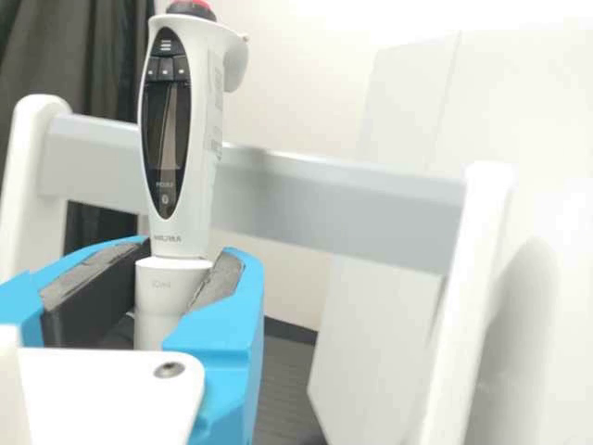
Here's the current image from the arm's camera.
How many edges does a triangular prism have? Nine
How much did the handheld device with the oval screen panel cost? I can't tell its price from the photo.
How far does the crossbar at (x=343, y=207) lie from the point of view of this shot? It's roughly 21.9 cm from the lens.
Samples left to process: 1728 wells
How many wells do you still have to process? There are 1728 wells left to process.
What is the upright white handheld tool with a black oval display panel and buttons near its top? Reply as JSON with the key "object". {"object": "electronic pipette"}
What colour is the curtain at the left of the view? Dark grey or black
